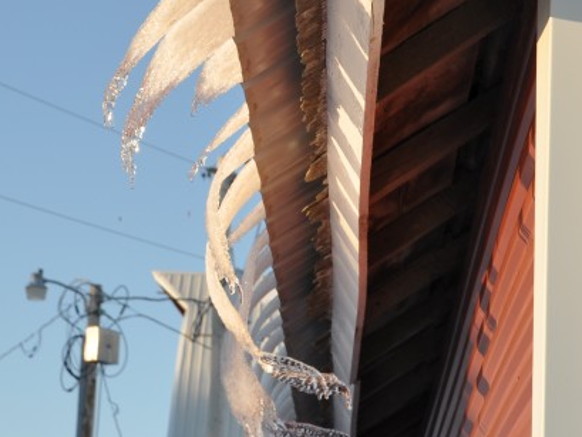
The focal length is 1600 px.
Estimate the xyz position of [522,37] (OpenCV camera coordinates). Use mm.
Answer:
(554, -431, 3830)

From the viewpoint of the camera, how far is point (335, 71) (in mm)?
3321

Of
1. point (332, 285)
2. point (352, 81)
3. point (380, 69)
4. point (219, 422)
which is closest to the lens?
point (352, 81)

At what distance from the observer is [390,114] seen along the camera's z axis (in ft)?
13.2

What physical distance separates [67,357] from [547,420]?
818 inches

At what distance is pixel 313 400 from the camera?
6.37 m

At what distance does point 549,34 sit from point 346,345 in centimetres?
207

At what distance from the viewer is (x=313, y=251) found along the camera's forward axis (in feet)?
15.3

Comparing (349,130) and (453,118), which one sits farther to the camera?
(453,118)

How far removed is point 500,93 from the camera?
14.2 ft

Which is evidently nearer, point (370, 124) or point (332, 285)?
point (370, 124)

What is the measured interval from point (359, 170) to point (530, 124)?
0.39 meters

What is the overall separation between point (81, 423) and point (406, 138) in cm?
1879

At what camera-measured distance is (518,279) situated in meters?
3.57

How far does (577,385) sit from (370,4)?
813mm

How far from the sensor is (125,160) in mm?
3457

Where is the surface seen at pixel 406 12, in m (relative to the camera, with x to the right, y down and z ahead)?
(0.26, -0.47, 3.66)

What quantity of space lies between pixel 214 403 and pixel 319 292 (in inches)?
610

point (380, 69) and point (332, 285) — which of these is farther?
point (332, 285)

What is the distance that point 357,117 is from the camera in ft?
10.8

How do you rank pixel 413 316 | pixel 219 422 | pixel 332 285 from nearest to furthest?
pixel 332 285 < pixel 413 316 < pixel 219 422

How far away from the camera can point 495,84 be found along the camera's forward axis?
14.3ft

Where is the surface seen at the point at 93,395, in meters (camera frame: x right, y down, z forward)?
(-2.81, 2.51, 22.72)
